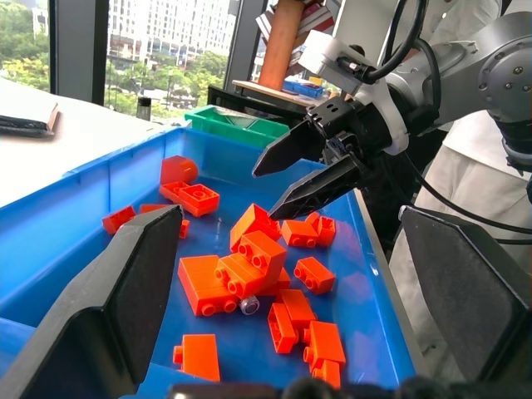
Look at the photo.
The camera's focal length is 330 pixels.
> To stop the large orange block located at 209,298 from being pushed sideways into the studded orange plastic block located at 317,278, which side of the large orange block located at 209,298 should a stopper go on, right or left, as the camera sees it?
right
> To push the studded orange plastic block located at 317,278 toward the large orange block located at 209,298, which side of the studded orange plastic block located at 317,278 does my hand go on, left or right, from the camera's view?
right
